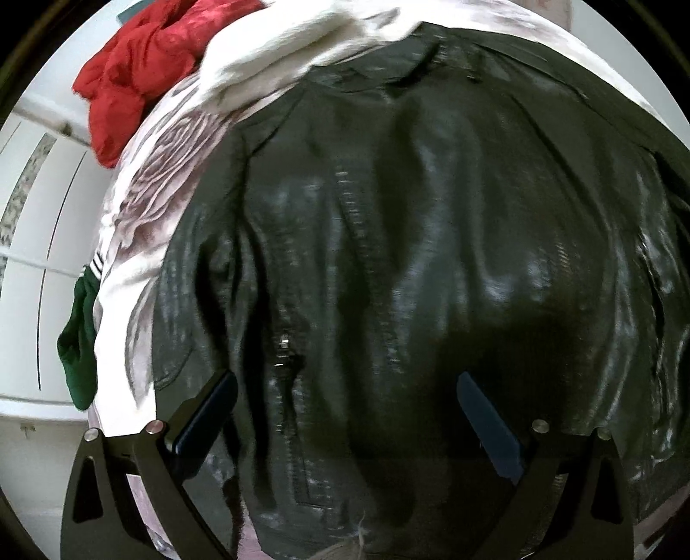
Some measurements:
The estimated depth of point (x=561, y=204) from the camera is 11.0 centimetres.
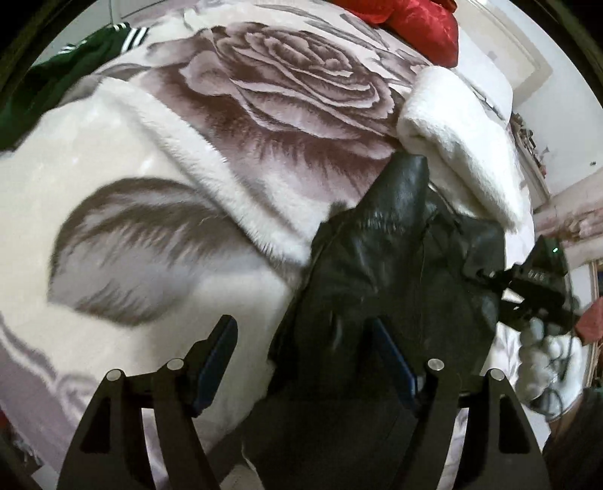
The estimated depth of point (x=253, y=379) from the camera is 17.4 centimetres.
